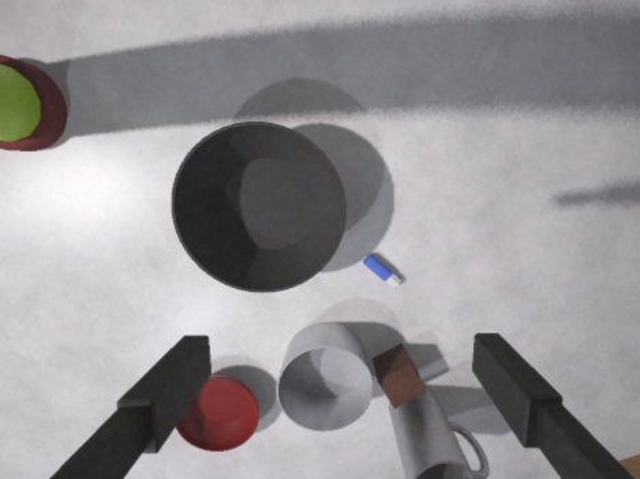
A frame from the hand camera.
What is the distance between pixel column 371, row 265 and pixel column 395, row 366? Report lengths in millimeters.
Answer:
About 124 mm
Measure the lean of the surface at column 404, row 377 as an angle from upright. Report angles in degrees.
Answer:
About 89 degrees
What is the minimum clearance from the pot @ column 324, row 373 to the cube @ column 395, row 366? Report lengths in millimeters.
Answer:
About 7 mm
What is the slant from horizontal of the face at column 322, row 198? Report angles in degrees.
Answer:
About 55 degrees
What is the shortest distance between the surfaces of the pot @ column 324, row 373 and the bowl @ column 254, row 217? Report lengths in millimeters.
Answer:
About 73 mm
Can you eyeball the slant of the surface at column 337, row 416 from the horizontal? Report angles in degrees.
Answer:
About 89 degrees
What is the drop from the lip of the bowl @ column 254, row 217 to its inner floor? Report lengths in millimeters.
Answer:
About 53 mm
